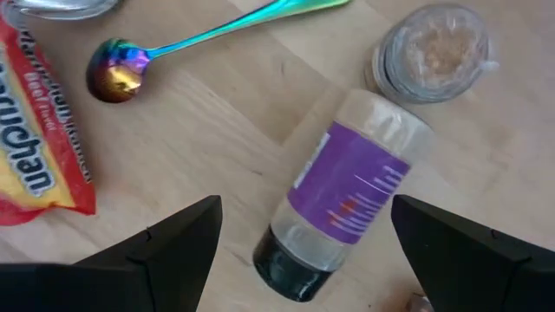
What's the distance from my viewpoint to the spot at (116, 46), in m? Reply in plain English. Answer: The spot at (116, 46) sits 0.156 m from the camera.
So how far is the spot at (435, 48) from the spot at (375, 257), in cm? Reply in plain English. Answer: A string stretched from the spot at (435, 48) to the spot at (375, 257) would measure 13.2 cm.
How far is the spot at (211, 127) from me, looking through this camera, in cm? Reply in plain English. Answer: The spot at (211, 127) has a depth from the camera of 17.7 cm.
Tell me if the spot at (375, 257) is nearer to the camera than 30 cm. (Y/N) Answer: Y
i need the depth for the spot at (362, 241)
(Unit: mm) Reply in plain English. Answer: The camera sees the spot at (362, 241) at a depth of 181 mm.
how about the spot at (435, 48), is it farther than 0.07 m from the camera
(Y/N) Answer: Y
